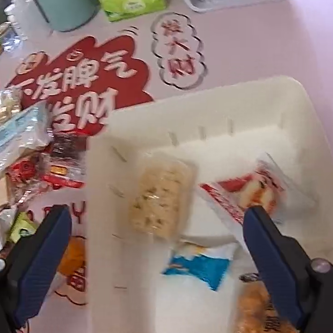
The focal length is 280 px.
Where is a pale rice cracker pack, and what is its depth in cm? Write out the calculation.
Position in the image: (162, 199)
Edges: (137, 189), (189, 205)
Apparent size = sqrt((189 - 137)^2 + (205 - 189)^2) = 54 px
Real size ≈ 6.3 cm
Distance = focal length * real size / apparent size = 280 * 6.3 / 54 = 32.7 cm
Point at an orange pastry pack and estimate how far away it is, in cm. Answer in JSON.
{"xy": [261, 322], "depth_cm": 19.7}
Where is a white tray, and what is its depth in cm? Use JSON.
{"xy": [302, 132], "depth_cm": 28.9}
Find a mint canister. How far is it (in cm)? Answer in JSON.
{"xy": [64, 3], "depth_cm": 54.6}
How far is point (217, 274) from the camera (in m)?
0.237
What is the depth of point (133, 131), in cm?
34.0
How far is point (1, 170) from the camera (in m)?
0.385
